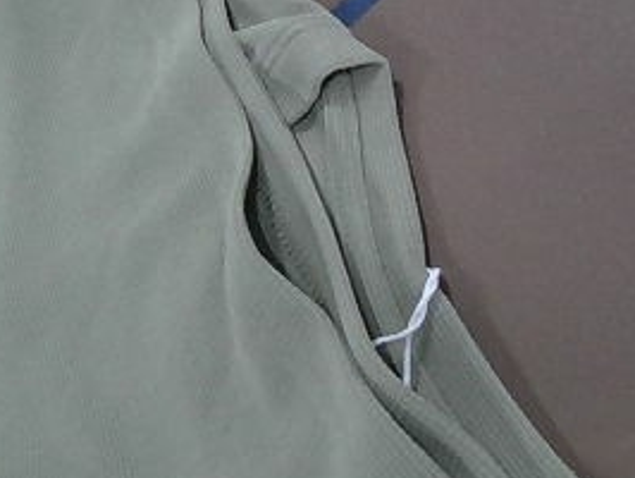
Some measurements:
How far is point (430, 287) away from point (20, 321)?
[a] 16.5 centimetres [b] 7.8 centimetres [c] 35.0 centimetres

a

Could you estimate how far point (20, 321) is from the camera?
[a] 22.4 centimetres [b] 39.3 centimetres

b

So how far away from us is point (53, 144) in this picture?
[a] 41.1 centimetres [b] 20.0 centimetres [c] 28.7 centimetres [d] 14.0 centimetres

a

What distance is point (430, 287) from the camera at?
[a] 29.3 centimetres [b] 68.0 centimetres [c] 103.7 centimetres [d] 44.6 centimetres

a

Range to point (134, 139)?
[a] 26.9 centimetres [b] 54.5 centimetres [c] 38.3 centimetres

c

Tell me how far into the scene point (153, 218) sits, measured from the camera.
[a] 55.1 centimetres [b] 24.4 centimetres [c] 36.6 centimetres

c

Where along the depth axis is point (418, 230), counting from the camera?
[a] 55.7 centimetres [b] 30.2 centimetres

b

